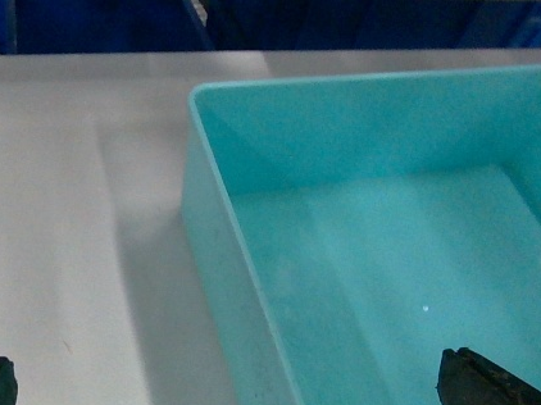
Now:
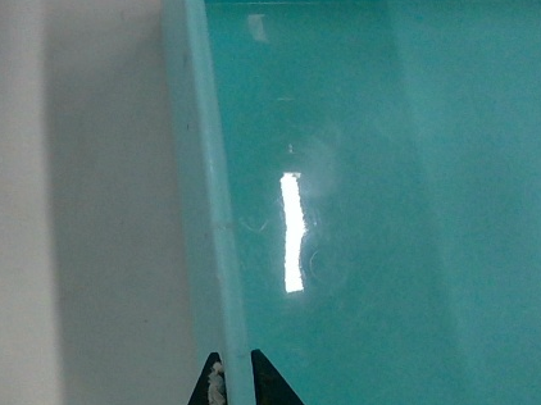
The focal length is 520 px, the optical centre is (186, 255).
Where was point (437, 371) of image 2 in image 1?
[369, 389]
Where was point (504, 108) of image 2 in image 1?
[376, 240]
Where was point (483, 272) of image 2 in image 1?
[384, 331]
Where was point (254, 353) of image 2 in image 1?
on the gripper
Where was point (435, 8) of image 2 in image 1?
[327, 191]
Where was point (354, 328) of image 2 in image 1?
[317, 369]
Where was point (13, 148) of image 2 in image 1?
[105, 286]
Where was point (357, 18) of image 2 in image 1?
[286, 200]
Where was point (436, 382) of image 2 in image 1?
[370, 396]
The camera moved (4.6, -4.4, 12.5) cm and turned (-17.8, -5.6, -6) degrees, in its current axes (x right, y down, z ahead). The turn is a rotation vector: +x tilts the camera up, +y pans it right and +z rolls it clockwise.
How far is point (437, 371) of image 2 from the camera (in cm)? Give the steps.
In image 1: (369, 389)
Lens distortion: small
Corrected for the turn = (369, 389) rotated by (17.8, 5.6, 6) degrees = (414, 248)
Shift in y = 248 - 371 = -123 px
Pixels from centre = 248 - 255 = -7 px
Depth = (focal length * move down - pixels from centre * move ahead) / shift = (520 * (-4.4) - (-7) * 12.5) / (-123) = (-2288 - (-87.5)) / (-123) = -2200.5 / (-123) = 17.9 cm
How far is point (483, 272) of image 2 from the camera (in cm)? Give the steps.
In image 1: (384, 331)
Lens distortion: small
Corrected for the turn = (384, 331) rotated by (17.8, 5.6, 6) degrees = (443, 192)
Shift in y = 192 - 272 = -80 px
Pixels from centre = 192 - 255 = -63 px
Depth = (focal length * move down - pixels from centre * move ahead) / shift = (520 * (-4.4) - (-63) * 12.5) / (-80) = (-2288 - (-787.5)) / (-80) = -1500.5 / (-80) = 18.8 cm
